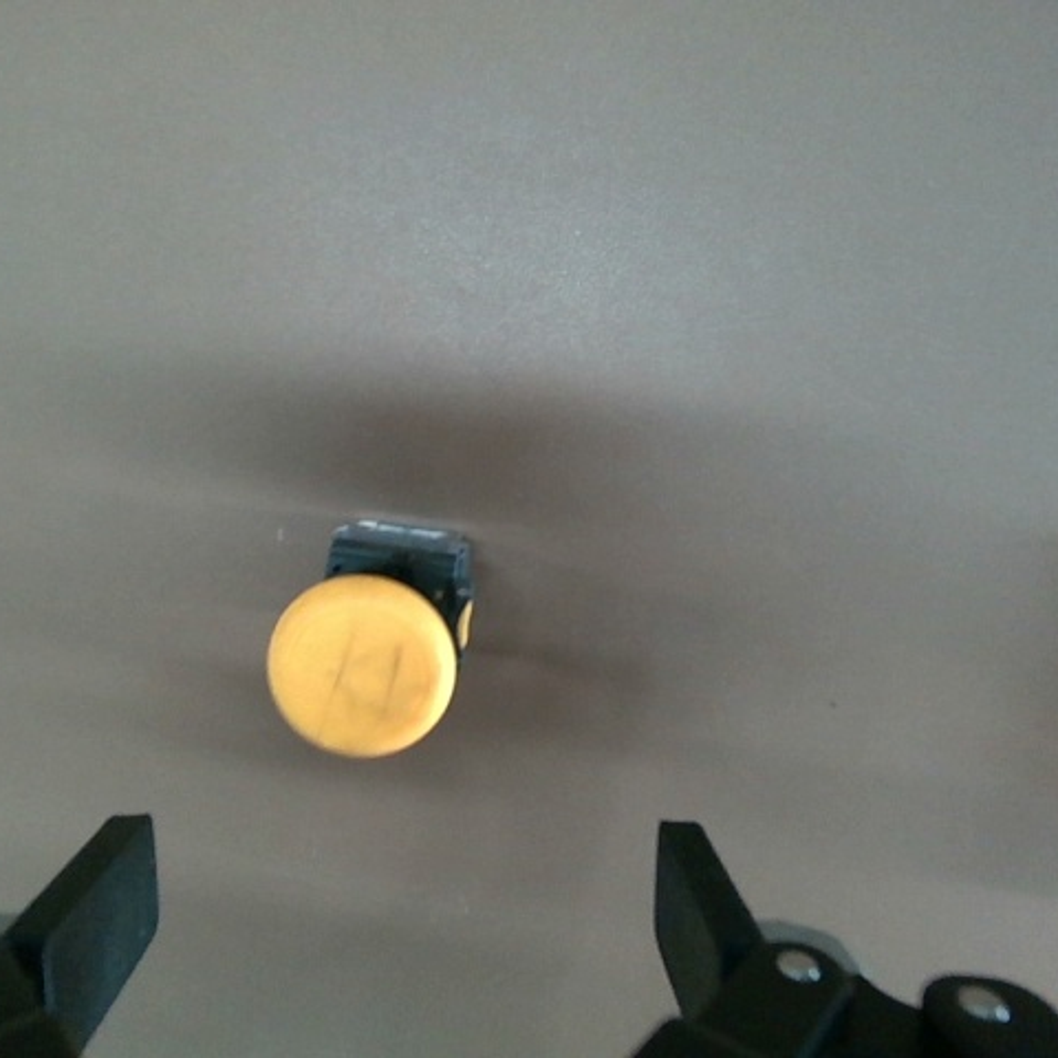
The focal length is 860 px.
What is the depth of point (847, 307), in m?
0.229
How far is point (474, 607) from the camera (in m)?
0.250
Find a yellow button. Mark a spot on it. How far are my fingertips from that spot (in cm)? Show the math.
Where the fingertips would meet: pixel (414, 843), depth ~ 16.4 cm
Yellow button: pixel (360, 649), depth ~ 17.2 cm
Forward = object depth - fingertip depth = 17.2 - 16.4 = 0.8 cm
Right of the fingertips ~ -1.1 cm
Down from the fingertips ~ -3.6 cm
Straight-line distance = sqrt(forward**2 + right**2 + down**2) = sqrt(0.8**2 + (-1.1)**2 + (-3.6)**2) = 3.8 cm
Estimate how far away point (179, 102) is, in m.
0.224
